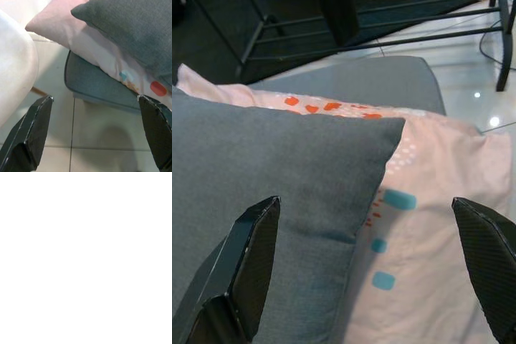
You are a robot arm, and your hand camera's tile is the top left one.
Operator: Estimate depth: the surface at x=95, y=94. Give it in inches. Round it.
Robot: That's 17 in.
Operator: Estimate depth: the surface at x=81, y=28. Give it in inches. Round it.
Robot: That's 15 in.
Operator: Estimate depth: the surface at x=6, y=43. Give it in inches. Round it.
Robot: That's 16 in.
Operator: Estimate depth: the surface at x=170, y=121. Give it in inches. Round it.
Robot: That's 3 in.
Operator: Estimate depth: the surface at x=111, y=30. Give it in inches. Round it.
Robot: That's 10 in.
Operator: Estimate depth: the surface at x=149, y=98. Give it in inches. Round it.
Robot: That's 4 in.
